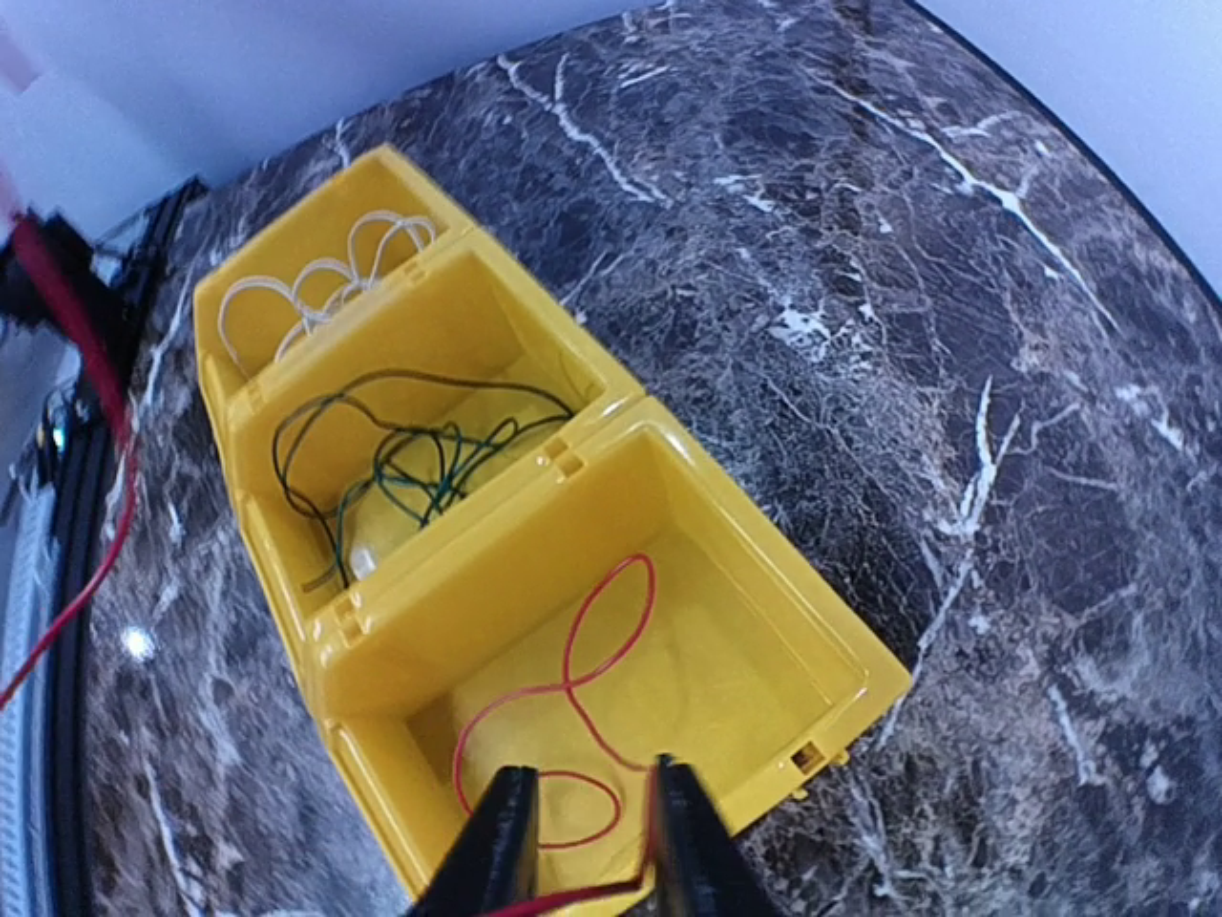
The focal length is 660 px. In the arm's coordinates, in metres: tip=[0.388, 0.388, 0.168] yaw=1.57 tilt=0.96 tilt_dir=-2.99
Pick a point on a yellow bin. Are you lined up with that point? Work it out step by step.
Yellow bin: at (753, 677)
Spot straight below the gripper: (681, 789)
Offset right in the image ~ 0.029 m
Offset up in the image ~ 0.041 m
Image right, in the arm's axes = (cos(yaw), sin(yaw)) = (cos(1.57), sin(1.57)) = (0.001, 1.000)
Image up, in the arm's axes = (-sin(yaw), cos(yaw)) = (-1.000, 0.001)
Move = offset right * image right + offset up * image up = 0.029 * (0.001, 1.000) + 0.041 * (-1.000, 0.001) = (-0.041, 0.029) m
New position = tip + move = (0.388, 0.388) + (-0.041, 0.029) = (0.347, 0.417) m
Distance to move = sqrt((-0.041)**2 + 0.029**2) = 0.050 m
Lined up (within 0.02 m)? 0.050 >= 0.02, so no
